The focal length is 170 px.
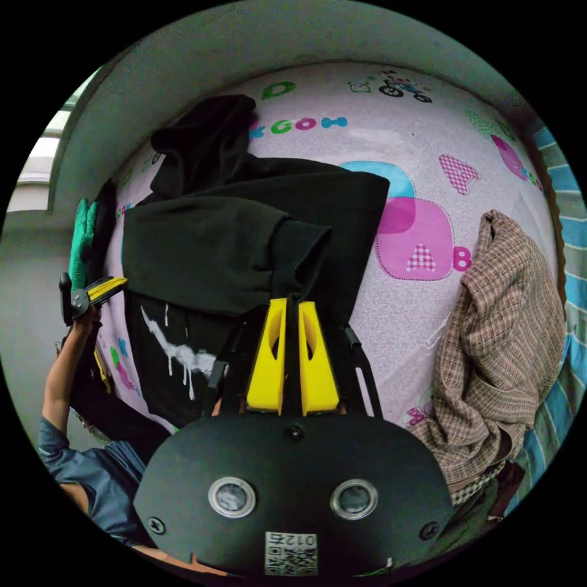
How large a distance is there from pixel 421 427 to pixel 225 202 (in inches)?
17.93

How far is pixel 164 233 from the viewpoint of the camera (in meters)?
0.25

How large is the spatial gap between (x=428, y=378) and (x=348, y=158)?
13.87 inches

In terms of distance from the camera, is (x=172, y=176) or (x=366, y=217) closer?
(x=366, y=217)

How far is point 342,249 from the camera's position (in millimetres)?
187

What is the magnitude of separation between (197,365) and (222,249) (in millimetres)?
231

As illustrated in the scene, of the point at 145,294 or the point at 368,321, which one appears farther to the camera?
the point at 145,294

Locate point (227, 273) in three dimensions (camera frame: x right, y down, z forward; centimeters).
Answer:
(-9.3, -3.5, 22.4)

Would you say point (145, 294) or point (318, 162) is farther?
point (145, 294)

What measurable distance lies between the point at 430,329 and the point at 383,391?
4.47 inches

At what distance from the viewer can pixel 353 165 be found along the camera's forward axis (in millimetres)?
197

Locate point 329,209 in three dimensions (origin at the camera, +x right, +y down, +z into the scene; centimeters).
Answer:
(4.0, -10.5, 18.4)

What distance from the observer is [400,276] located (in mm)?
200

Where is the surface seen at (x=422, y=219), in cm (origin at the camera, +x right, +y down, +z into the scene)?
(17.7, -11.0, 18.3)

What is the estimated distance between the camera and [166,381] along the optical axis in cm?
33.4

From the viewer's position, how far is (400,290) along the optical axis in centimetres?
20.2

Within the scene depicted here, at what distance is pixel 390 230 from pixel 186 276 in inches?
12.49

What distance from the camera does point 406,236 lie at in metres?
0.19

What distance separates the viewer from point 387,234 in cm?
19.9

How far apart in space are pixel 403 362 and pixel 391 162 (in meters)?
0.29

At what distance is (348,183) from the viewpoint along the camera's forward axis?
170mm
